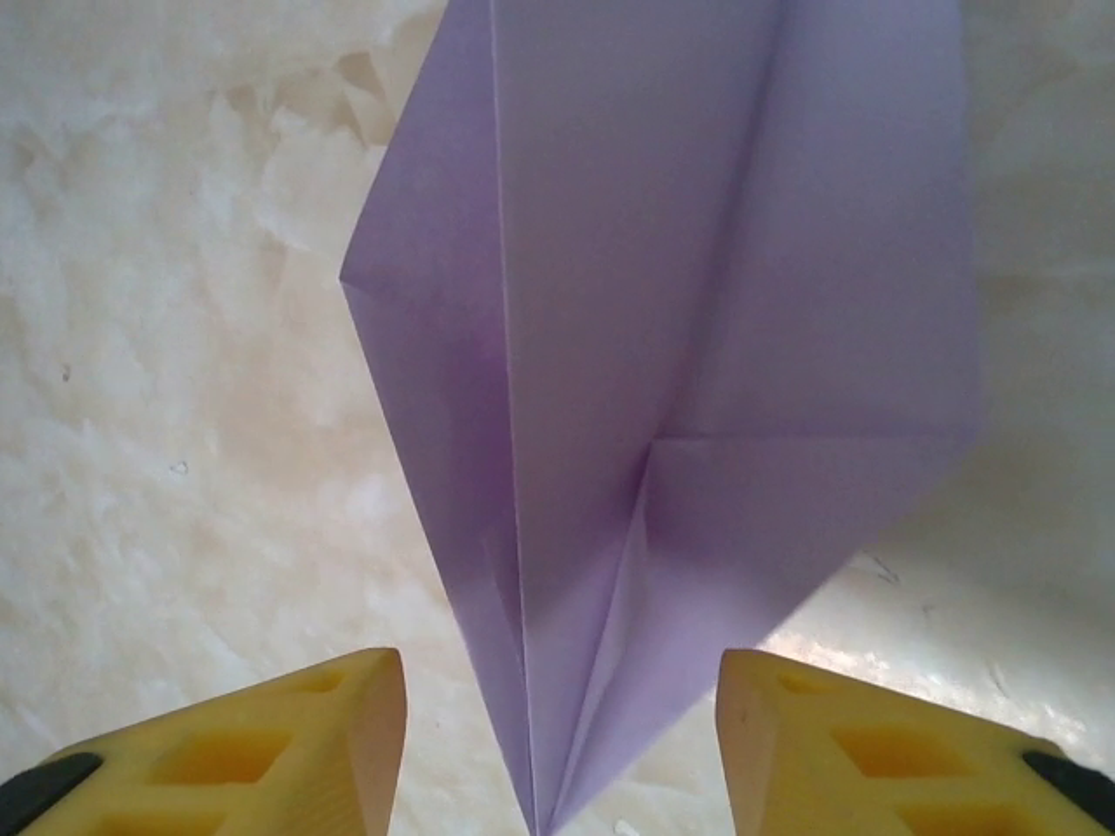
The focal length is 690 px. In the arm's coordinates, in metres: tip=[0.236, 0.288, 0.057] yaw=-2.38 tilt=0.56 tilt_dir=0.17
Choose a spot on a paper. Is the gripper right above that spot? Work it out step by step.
Paper: pixel (655, 277)
Going straight down, the gripper lands at: (656, 588)
Error right in the image: about 0.001 m
Error up in the image: about 0.056 m
Image right, in the arm's axes = (cos(yaw), sin(yaw)) = (cos(-2.38), sin(-2.38)) = (-0.724, -0.690)
Image up, in the arm's axes = (-sin(yaw), cos(yaw)) = (0.690, -0.724)
Move = error right * image right + error up * image up = 0.001 * (-0.724, -0.690) + 0.056 * (0.690, -0.724) = (0.038, -0.041) m
New position = tip + move = (0.236, 0.288) + (0.038, -0.041) = (0.274, 0.247) m
Distance to move = sqrt(0.038^2 + (-0.041)^2) = 0.056 m
Lined up (within 0.02 m)? 0.056 >= 0.02, so no
